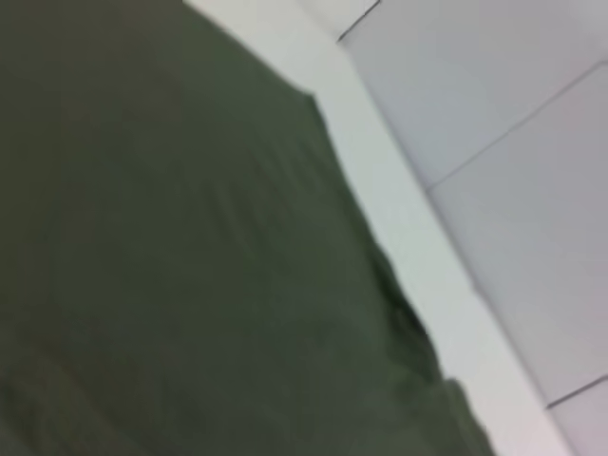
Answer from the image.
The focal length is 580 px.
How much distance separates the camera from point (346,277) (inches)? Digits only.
20.6
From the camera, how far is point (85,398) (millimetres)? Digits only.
240
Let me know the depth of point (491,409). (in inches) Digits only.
24.6
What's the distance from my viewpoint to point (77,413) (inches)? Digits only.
9.2
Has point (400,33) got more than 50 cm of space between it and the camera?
Yep.
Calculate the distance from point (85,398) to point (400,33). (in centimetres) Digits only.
93.5
